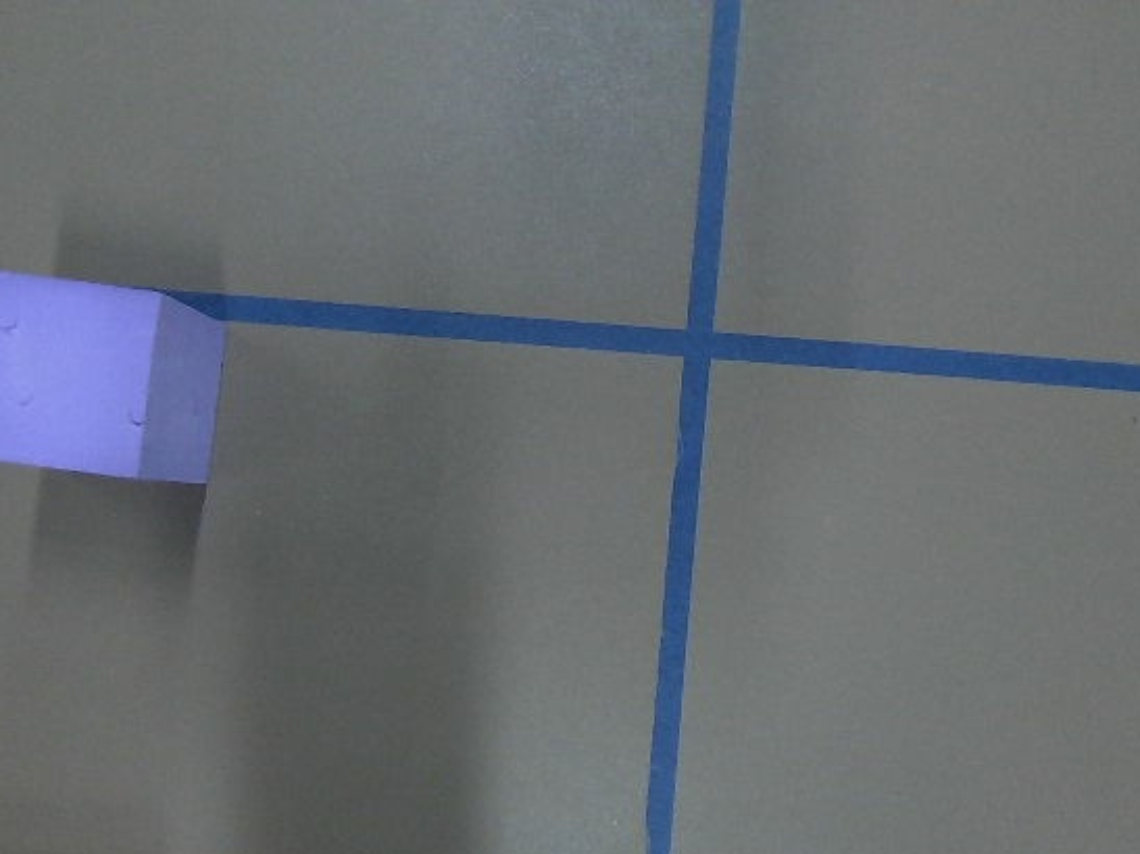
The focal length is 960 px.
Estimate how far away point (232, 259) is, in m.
0.37
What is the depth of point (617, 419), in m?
0.37
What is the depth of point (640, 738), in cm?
36.3
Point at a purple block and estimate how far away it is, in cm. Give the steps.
Location: (84, 375)
Edge pixels: (78, 469), (102, 285)
Size in the image = sqrt((102 - 78)^2 + (469 - 285)^2) = 186 px
Actual size: about 5.9 cm
Depth = focal length * actual size / size in the image = 960 * 5.9 / 186 = 30.5 cm
